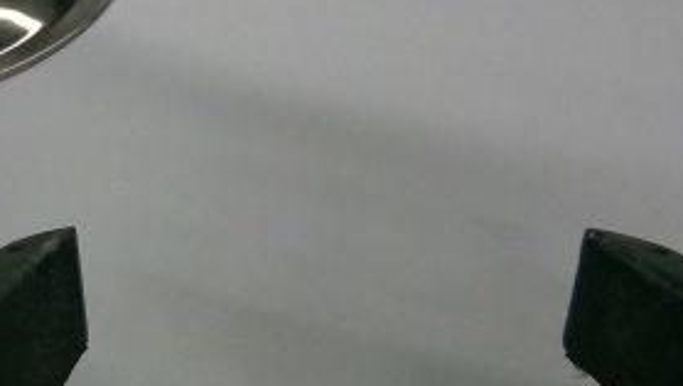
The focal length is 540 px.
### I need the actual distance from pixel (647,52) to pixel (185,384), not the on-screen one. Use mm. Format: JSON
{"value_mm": 177}

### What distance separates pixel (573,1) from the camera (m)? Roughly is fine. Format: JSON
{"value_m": 0.20}

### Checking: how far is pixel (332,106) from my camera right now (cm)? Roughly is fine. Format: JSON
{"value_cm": 16}

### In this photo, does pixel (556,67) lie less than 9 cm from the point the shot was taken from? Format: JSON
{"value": false}

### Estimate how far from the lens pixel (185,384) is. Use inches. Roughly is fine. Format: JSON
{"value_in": 4}

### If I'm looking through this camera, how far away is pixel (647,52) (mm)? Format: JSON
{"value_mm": 190}

